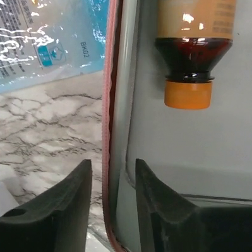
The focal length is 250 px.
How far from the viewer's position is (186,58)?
135mm

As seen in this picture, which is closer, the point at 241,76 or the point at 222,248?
the point at 222,248

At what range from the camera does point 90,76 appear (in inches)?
7.23

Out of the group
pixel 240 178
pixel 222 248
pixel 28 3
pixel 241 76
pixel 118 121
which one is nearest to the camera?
pixel 222 248

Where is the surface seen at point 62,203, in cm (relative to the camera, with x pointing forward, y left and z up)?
(8.2, 2.1, -2.6)

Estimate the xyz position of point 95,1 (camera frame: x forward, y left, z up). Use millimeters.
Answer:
(163, 20, 82)

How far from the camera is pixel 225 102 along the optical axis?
0.616 feet

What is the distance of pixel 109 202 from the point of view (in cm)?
11.7

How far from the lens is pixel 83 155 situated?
0.662 ft

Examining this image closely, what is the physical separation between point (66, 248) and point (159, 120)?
5.25 inches

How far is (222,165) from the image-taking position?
0.20 m

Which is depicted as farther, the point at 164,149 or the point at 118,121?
the point at 164,149

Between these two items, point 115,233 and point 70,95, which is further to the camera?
point 70,95

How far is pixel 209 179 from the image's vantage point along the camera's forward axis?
0.20 meters

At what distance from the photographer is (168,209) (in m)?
0.07

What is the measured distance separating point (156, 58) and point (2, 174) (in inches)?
6.22

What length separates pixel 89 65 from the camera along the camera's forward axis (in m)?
0.17

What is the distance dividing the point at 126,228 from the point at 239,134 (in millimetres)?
117

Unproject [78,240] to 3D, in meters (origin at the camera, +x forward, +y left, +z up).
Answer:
(0.089, 0.017, -0.042)

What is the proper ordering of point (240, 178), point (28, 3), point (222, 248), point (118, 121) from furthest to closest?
point (240, 178) → point (28, 3) → point (118, 121) → point (222, 248)

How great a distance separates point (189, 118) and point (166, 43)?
74mm

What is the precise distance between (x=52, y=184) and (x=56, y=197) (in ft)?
0.42

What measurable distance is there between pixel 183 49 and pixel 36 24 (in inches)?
3.84
